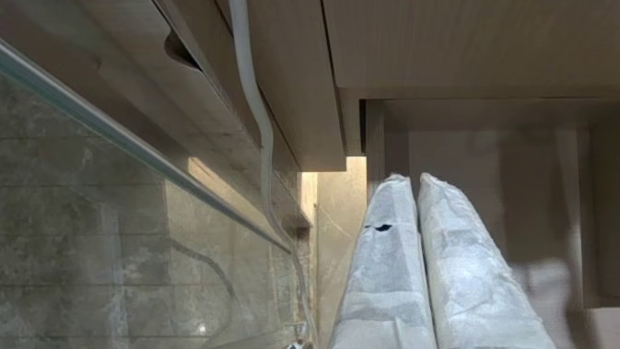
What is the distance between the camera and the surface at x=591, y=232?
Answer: approximately 0.646 m
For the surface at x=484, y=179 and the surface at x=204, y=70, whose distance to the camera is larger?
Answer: the surface at x=484, y=179
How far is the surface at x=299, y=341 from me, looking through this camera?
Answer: approximately 0.874 m
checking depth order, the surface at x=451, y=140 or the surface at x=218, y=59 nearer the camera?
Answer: the surface at x=218, y=59
